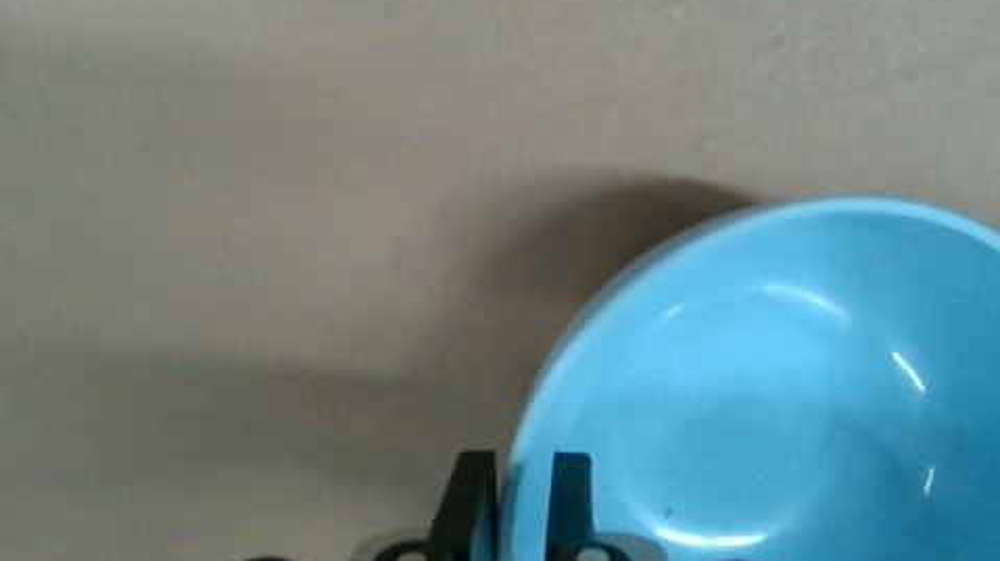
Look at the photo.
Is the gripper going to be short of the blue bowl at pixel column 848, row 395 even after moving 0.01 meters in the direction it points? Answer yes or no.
yes
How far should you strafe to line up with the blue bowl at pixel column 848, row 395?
right: 7.6 centimeters
